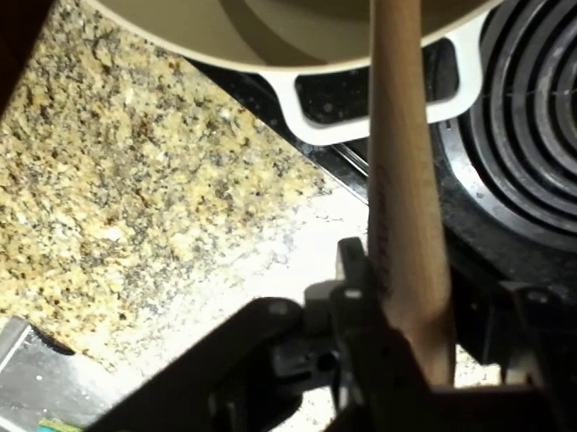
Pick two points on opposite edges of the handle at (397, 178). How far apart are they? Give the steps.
True size ≈ 1.9 cm
Endpoints: (369, 181), (435, 175)
Size in pixels = √((435 - 369)² + (181 - 175)²) = 66 px
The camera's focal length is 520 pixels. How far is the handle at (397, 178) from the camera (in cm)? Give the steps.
Depth = focal length × true size / size in pixels = 520 × 1.9 / 66 = 15.0 cm
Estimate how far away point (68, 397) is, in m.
0.904
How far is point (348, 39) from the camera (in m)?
0.211
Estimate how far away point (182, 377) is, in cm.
9.7
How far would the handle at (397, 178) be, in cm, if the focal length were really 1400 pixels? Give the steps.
Depth = focal length × true size / size in pixels = 1400 × 1.9 / 66 = 40.3 cm
